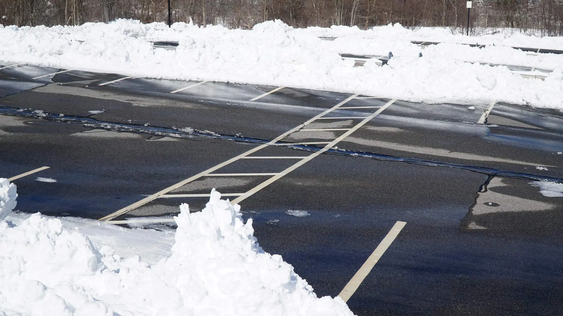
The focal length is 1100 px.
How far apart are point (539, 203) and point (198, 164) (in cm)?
638

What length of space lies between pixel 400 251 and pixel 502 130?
535 inches

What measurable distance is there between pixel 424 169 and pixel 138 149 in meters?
5.73

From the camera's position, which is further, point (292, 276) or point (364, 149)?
point (364, 149)

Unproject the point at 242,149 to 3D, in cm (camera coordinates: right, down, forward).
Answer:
(-81, -17, 2244)

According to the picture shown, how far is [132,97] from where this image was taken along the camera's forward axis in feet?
105

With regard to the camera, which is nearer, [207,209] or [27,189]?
[207,209]

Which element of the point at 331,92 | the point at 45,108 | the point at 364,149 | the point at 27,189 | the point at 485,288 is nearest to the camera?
the point at 485,288

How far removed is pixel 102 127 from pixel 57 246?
1575cm

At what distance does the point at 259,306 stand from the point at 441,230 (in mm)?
6806

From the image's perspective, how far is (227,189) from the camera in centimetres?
1770

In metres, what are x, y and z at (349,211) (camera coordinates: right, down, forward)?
(0.99, 0.78, 16.06)

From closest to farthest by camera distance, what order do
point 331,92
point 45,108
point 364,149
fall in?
point 364,149 → point 45,108 → point 331,92

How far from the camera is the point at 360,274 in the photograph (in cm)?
1235

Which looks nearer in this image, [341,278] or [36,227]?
[36,227]

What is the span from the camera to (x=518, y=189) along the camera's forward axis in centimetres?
1845

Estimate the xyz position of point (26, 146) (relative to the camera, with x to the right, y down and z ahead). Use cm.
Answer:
(-511, -23, 2200)

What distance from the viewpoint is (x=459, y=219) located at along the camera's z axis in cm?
1570

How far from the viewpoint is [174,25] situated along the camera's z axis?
77.4 m

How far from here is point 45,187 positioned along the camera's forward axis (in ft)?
57.2

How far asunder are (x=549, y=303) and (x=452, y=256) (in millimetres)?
2153

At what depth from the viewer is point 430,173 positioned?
19.9 metres

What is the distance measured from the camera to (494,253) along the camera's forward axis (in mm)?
13609
